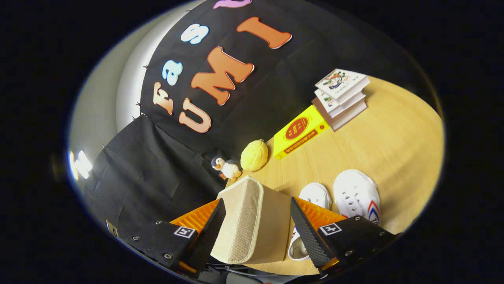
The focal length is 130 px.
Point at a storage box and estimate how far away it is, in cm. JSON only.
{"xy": [252, 238], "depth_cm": 19.4}
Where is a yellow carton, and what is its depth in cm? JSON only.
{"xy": [308, 125], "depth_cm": 49.0}
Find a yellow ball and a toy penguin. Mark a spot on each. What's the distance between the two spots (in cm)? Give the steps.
Yellow ball: at (254, 154), depth ~ 63.2 cm
Toy penguin: at (228, 167), depth ~ 83.0 cm
Difference across the image ~ 20.5 cm
Depth difference = 83.0 - 63.2 = 19.8 cm
Straight-line distance = sqrt(difference across the image**2 + depth difference**2) = sqrt(20.5**2 + 19.8**2) = 28.5 cm
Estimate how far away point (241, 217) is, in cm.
22.2
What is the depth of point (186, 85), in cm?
74.3
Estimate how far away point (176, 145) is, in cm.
116.5
